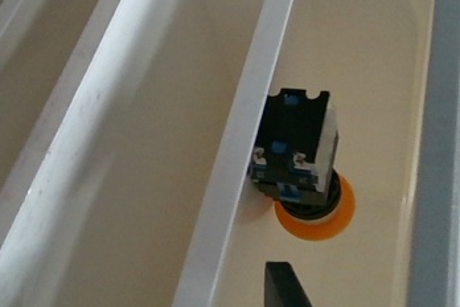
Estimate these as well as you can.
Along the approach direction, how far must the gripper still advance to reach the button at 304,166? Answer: About 2.9 cm.
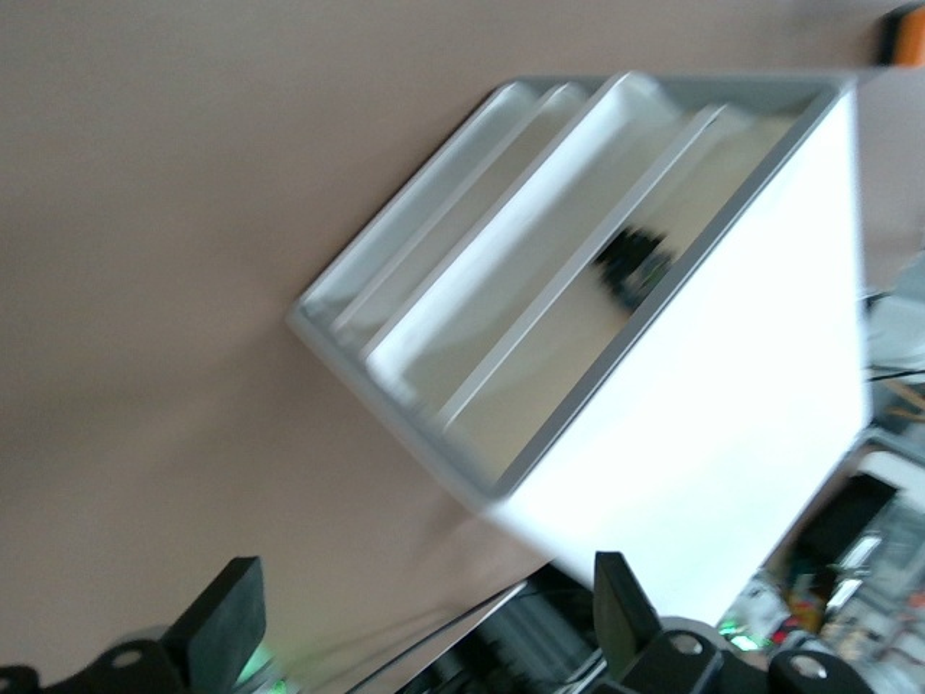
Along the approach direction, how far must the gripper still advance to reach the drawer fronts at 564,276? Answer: About 15.8 cm.
